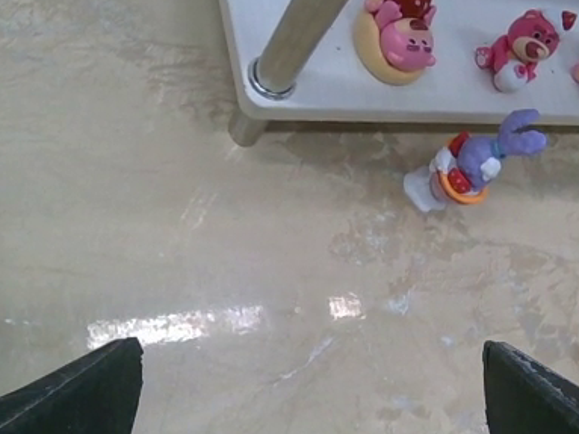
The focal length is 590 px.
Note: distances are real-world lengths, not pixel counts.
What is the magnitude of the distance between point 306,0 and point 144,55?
0.16m

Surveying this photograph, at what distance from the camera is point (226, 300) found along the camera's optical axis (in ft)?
1.24

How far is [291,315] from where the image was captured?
38.9cm

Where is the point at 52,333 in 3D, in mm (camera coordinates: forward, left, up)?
(337, 132, -65)

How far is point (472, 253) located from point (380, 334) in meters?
0.11

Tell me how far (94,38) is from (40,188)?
113mm

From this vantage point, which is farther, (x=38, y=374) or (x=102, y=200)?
(x=102, y=200)

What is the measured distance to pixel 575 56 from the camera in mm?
487

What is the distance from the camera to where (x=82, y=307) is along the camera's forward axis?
34.7cm

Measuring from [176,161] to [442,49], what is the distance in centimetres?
20.8

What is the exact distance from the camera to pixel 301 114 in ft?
1.23

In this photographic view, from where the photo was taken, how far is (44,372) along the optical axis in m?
0.33

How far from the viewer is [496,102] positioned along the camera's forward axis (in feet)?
1.42

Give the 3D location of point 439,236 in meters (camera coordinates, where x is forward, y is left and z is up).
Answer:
(0.454, -0.117, -0.015)

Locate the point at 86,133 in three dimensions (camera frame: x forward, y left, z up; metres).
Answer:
(0.386, 0.126, 0.052)

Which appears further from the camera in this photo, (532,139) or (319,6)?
(532,139)

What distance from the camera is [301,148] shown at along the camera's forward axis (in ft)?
1.44

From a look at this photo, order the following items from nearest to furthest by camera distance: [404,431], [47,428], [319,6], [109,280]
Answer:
[47,428] < [319,6] < [109,280] < [404,431]

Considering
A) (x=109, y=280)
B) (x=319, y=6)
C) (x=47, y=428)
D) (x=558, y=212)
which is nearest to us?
(x=47, y=428)

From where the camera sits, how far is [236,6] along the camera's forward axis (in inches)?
14.89

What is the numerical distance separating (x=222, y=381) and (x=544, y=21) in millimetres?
322

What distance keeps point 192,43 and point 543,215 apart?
322 mm

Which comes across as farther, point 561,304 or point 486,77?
point 561,304
